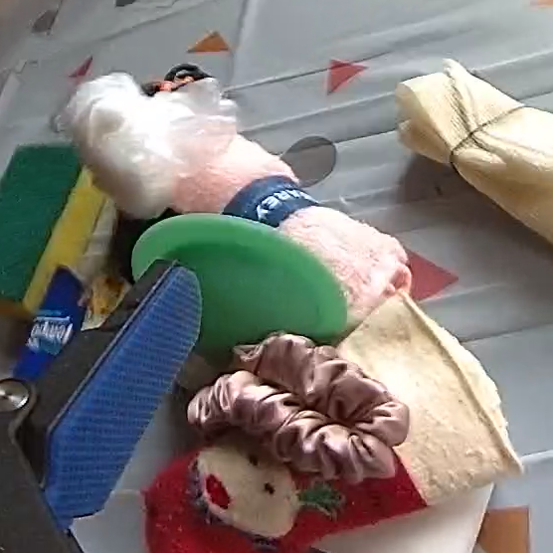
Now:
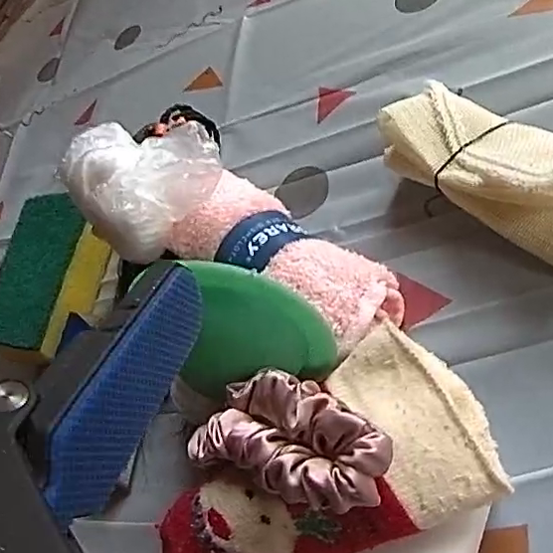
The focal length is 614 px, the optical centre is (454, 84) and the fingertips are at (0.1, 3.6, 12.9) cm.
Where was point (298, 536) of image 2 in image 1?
[300, 508]
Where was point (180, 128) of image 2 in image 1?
[192, 85]
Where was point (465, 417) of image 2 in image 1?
[479, 392]
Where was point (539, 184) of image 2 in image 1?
out of view
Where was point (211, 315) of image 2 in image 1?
[221, 283]
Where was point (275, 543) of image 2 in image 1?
[275, 514]
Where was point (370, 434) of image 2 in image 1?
[389, 402]
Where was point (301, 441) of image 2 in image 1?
[317, 406]
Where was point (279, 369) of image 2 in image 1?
[293, 333]
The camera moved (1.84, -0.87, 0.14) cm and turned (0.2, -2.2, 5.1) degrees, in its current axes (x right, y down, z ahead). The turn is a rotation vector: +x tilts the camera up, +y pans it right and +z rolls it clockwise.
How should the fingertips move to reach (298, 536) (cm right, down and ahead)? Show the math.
Match in image 1: (300, 508)
Lens distortion: too large to triangulate
Estimated depth ≈ 14.4 cm
Right of the camera ≈ -4.7 cm
Down from the camera ≈ 13.7 cm
From the fingertips = (right, down, depth) − fingertips = (-4.7, 13.7, 14.4) − (0.1, 3.6, 12.9) = (-4.8, 10.1, 1.5) cm
Would the fingertips close on that exact spot? no
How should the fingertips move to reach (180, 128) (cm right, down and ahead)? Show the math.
Match in image 1: (192, 85)
Lens distortion: too large to triangulate
Estimated depth ≈ 24.5 cm
Right of the camera ≈ -11.8 cm
Down from the camera ≈ 1.9 cm
From the fingertips = (right, down, depth) − fingertips = (-11.8, 1.9, 24.5) − (0.1, 3.6, 12.9) = (-11.9, -1.7, 11.6) cm
Would the fingertips close on that exact spot? no
